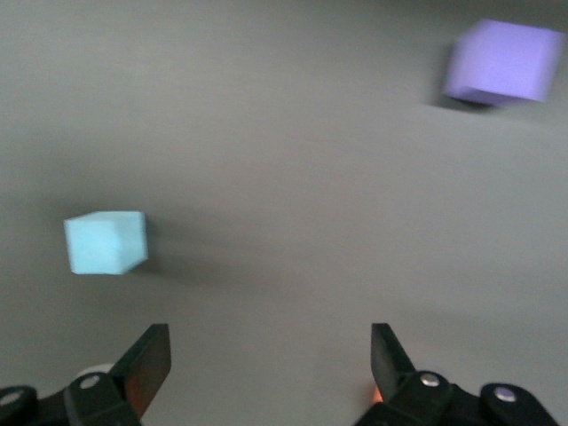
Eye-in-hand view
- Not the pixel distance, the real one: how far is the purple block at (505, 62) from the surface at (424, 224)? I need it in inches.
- About 7.2 in apart.
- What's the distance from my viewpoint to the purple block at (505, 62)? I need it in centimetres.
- It's roughly 31.7 cm from the lens.
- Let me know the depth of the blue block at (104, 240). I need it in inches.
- Roughly 14.1 in.
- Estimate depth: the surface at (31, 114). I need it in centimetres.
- The surface at (31, 114) sits about 41.7 cm away.
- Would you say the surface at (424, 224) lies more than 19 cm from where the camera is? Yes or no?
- yes
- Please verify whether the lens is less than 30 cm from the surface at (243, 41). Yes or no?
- no
